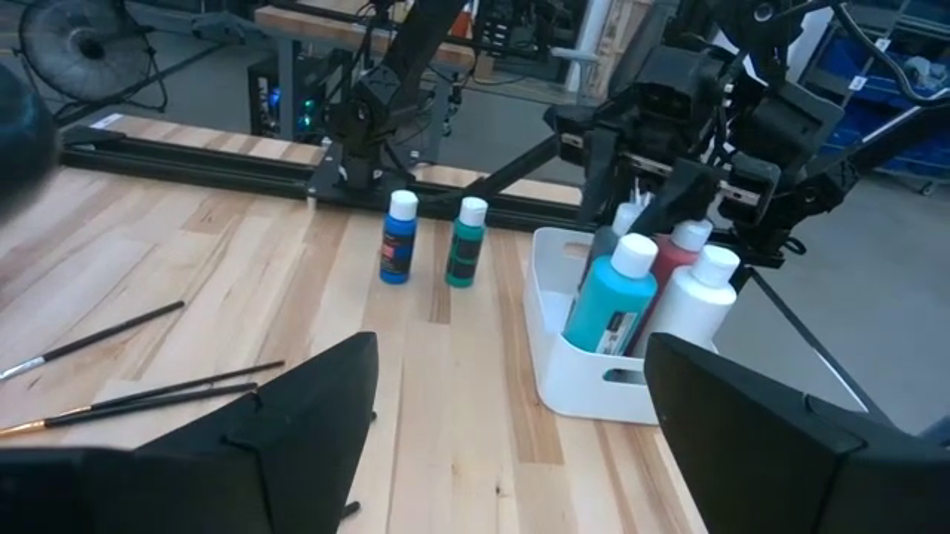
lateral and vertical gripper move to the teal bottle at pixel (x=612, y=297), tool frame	Right 8.6 centimeters, then down 8.1 centimeters
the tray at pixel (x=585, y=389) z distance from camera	39.3 centimeters
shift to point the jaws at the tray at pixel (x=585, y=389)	Right 7.7 centimeters, then down 16.9 centimeters
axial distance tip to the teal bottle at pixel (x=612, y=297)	22.4 centimeters
